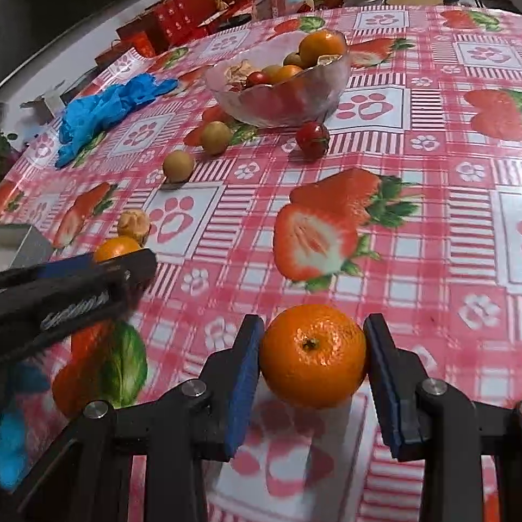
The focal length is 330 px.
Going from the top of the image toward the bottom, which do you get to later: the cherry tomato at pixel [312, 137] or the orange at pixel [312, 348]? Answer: The orange
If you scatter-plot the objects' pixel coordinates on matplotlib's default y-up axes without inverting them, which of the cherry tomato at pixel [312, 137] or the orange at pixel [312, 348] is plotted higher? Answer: The orange
